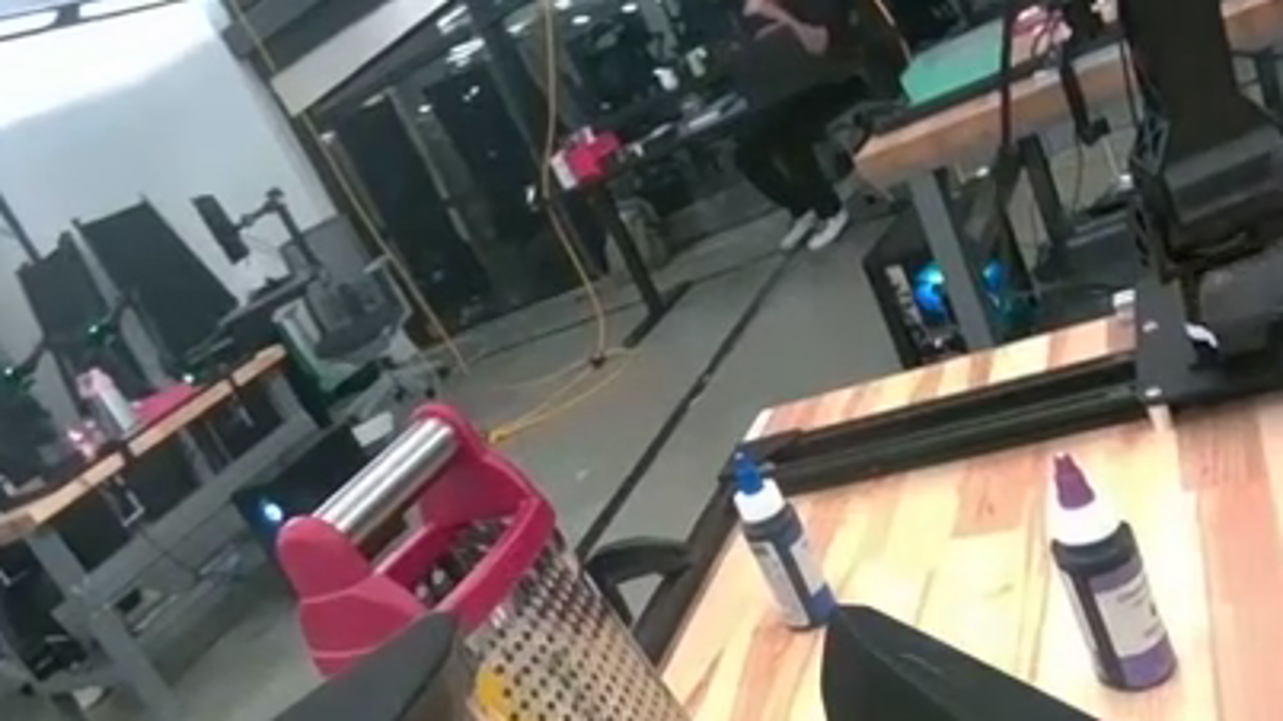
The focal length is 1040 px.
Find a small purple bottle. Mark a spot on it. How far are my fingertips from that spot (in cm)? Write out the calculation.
Where the fingertips would meet: pixel (658, 653), depth ≈ 11.0 cm
Small purple bottle: pixel (1099, 556), depth ≈ 45.6 cm
Ahead = object depth - fingertip depth = 45.6 - 11.0 = 34.6 cm
Right of the fingertips ≈ 22.8 cm
Down from the fingertips ≈ 1.8 cm
Distance = √(ahead² + right² + down²) = √(34.6² + 22.8² + 1.8²) = 41.5 cm
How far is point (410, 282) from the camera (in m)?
5.495
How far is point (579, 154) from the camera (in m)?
5.019
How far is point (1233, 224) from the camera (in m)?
0.588
